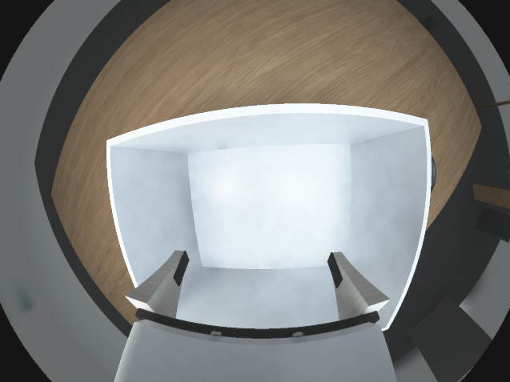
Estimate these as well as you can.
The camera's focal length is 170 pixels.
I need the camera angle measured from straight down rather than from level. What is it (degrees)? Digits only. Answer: 10
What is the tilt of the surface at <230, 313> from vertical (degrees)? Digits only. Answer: 0
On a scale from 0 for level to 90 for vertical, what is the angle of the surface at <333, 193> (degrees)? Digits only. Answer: 0
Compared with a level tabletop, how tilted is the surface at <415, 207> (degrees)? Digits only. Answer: 90
